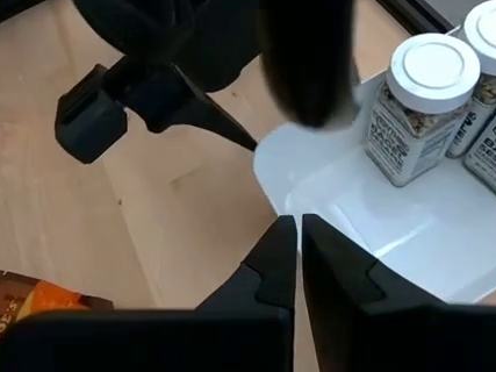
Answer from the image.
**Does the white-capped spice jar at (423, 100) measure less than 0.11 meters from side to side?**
Yep

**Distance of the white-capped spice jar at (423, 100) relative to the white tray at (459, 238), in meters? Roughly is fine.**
0.12 meters

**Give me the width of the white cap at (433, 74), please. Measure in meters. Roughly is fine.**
0.04 meters

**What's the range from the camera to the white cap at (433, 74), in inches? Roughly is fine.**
8 inches

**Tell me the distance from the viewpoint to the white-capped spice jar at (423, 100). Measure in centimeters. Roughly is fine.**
19 centimeters

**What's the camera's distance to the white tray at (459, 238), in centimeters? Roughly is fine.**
26 centimeters

